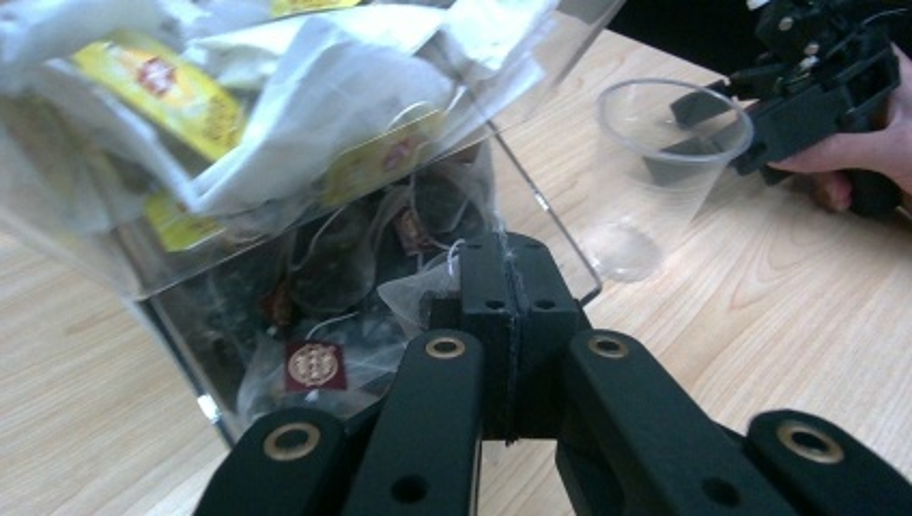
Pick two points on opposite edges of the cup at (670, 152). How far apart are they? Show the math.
True span ≈ 10.1 cm
Opposite edges: (657, 270), (679, 82)
Span in pixels = √((679 − 657)² + (270 − 82)²) = 189 px
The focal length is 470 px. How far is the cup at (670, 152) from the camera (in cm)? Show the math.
Depth = focal length × true span ÷ span in pixels = 470 × 10.1 ÷ 189 = 25.1 cm
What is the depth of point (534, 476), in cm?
20.0
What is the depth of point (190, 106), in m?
0.089
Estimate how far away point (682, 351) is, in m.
0.239
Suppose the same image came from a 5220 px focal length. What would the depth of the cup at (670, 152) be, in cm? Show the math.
Depth = focal length × true span ÷ span in pixels = 5220 × 10.1 ÷ 189 = 279.0 cm
